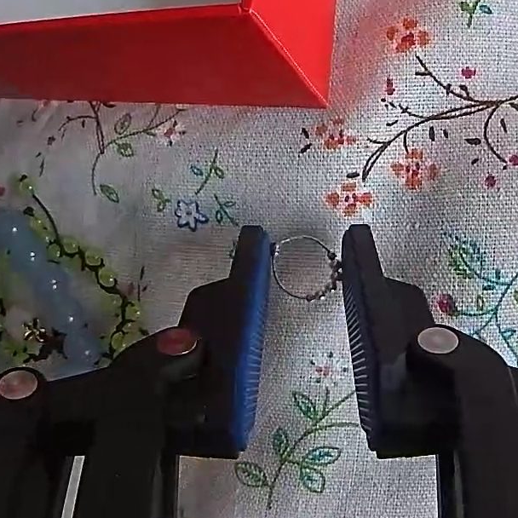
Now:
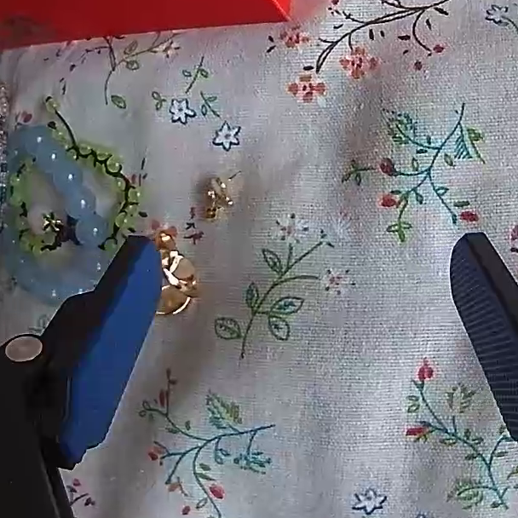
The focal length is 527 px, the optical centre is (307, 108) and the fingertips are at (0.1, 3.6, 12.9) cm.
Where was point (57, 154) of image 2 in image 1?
[36, 252]
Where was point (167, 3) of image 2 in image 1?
[175, 79]
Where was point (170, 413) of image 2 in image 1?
out of view
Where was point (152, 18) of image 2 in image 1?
[153, 90]
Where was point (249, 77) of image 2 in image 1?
[277, 181]
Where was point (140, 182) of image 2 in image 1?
[139, 296]
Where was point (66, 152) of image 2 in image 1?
[48, 248]
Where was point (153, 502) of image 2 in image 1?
out of view
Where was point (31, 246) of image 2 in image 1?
[12, 353]
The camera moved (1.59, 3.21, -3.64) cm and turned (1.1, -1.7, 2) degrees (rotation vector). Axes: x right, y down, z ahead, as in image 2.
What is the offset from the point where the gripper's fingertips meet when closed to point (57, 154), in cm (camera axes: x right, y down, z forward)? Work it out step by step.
Match in image 1: (36, 252)
Lens distortion: too large to triangulate
Estimated depth ≈ 17.6 cm
Right of the camera ≈ -9.1 cm
Down from the camera ≈ 1.7 cm
Offset = (right, down, depth) - fingertips = (-9.1, 1.7, 17.6) - (0.1, 3.6, 12.9) = (-9.2, -1.9, 4.7) cm
Is that point where the fingertips would close? no
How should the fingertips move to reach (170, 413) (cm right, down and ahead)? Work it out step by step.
Match in image 1: out of view, so can't triangulate
Estimated depth ≈ 14.1 cm
Right of the camera ≈ -4.3 cm
Down from the camera ≈ 9.5 cm
Offset = (right, down, depth) - fingertips = (-4.3, 9.5, 14.1) - (0.1, 3.6, 12.9) = (-4.4, 5.9, 1.2) cm
Is that point where the fingertips would close? no
